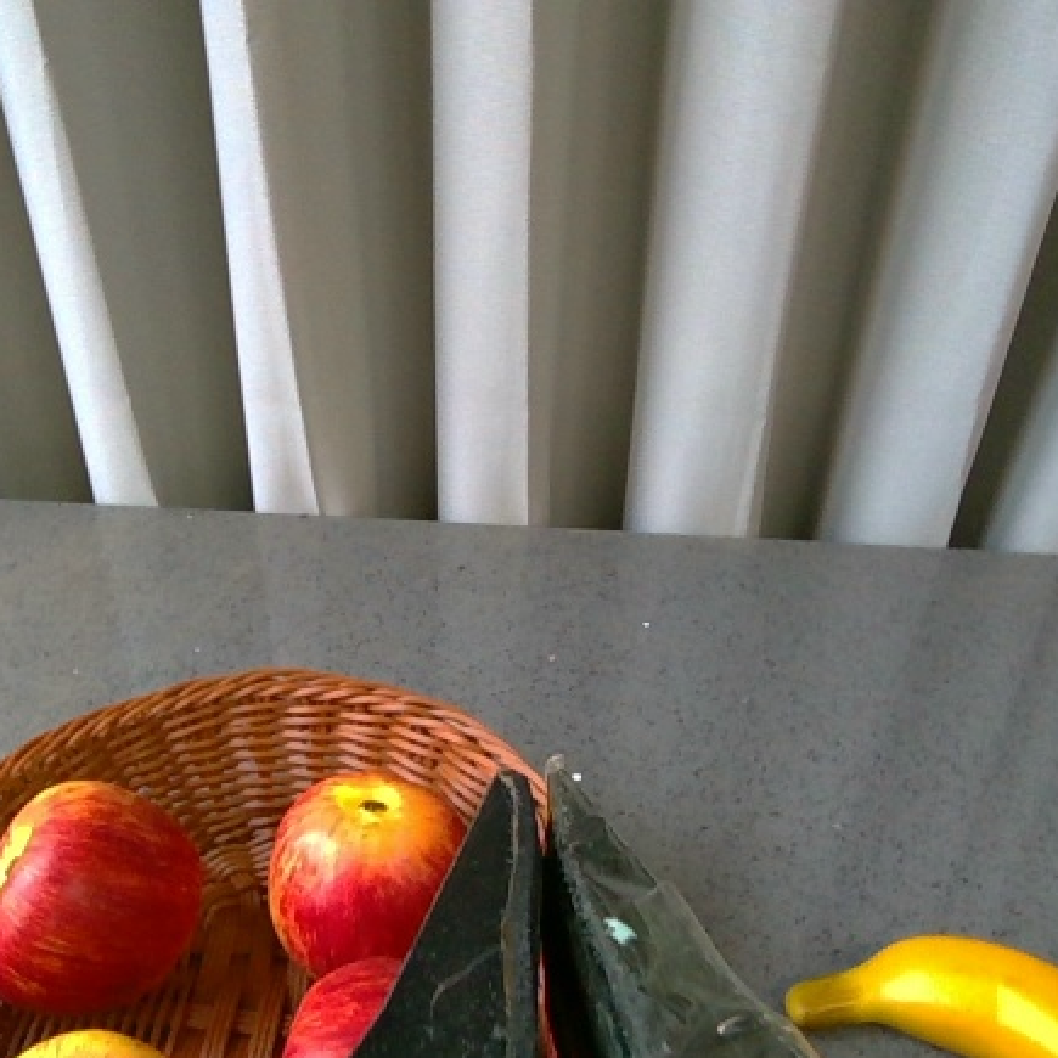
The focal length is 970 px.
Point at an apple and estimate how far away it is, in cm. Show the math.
Pixel: (83, 918)
Edges: (48, 1010), (132, 795)
Span in the image = √((132 - 48)² + (1010 - 795)²) = 231 px
Real span ≈ 6.9 cm
Distance from the camera = focal length · real span / span in the image = 970 · 6.9 / 231 = 29.0 cm
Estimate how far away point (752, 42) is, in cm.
48.7
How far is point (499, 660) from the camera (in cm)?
54.0
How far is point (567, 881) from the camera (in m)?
0.080
